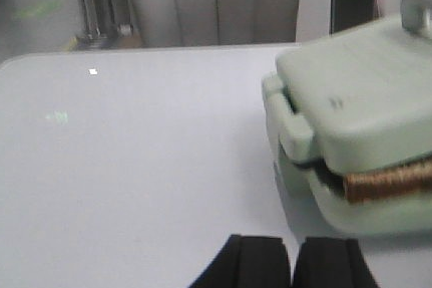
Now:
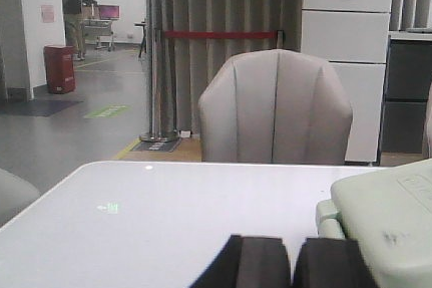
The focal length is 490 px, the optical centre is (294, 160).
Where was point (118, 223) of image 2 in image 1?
[51, 119]
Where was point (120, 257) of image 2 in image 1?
[56, 154]
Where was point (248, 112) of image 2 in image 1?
out of view
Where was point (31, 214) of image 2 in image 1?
out of view
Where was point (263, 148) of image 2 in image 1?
[207, 33]
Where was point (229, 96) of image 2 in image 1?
out of view
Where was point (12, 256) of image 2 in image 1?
out of view
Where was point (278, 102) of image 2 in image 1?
out of view
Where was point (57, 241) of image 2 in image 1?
out of view
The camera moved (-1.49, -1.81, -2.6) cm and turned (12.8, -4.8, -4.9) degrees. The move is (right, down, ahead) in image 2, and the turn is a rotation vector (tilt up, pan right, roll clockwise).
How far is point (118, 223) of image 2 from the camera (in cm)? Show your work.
In image 1: (51, 119)
Lens distortion: small
Without the rotation = (51, 119) rotated by (-12.8, 4.8, 4.9) degrees = (99, 210)
Disparity in x = 99 - 118 = -19 px
Pixels from centre = 99 - 294 = -195 px
Depth = (focal length × move right - pixels from centre × move ahead) / disparity = (490 × (-1.49) - (-195) × (-2.6)) / (-19) = (-730.1 - 507) / (-19) = -1237.1 / (-19) = 65.1 cm
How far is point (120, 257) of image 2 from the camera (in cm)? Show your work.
In image 1: (56, 154)
Lens distortion: small
Without the rotation = (56, 154) rotated by (-12.8, 4.8, 4.9) degrees = (98, 245)
Disparity in x = 98 - 120 = -22 px
Pixels from centre = 98 - 294 = -196 px
Depth = (focal length × move right - pixels from centre × move ahead) / disparity = (490 × (-1.49) - (-196) × (-2.6)) / (-22) = (-730.1 - 509.6) / (-22) = -1239.7 / (-22) = 56.4 cm
